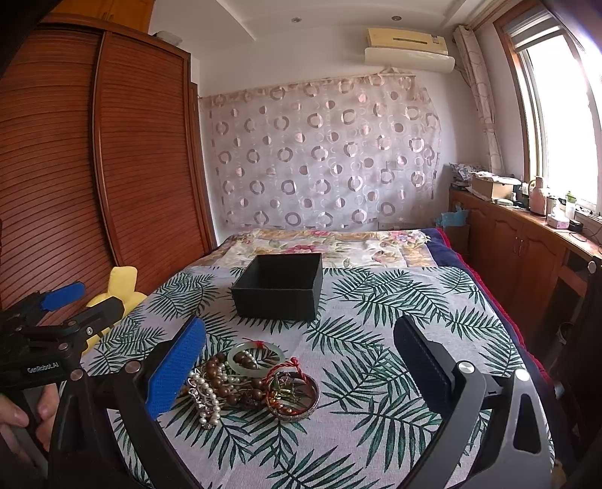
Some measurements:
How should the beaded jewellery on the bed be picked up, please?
Please grip it gently and lift it slowly, so that the strands don't snag or break.
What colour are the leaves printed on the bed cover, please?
Dark green
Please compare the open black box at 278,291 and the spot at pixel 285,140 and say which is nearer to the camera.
The open black box at 278,291, it seems.
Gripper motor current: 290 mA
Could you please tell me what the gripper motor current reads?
The gripper motor current reads 290 mA.
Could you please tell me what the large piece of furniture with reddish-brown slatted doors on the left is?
It is a wardrobe with sliding doors.
